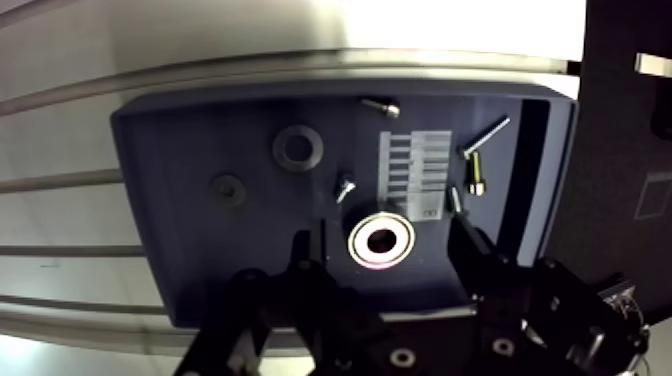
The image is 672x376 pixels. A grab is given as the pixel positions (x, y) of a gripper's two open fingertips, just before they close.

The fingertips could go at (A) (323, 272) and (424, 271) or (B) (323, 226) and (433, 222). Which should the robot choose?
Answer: B

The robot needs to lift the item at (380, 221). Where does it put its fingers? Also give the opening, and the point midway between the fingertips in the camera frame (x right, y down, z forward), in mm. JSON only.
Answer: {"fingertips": [[327, 250], [429, 216]], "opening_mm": 56, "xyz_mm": [30, 22, 197]}

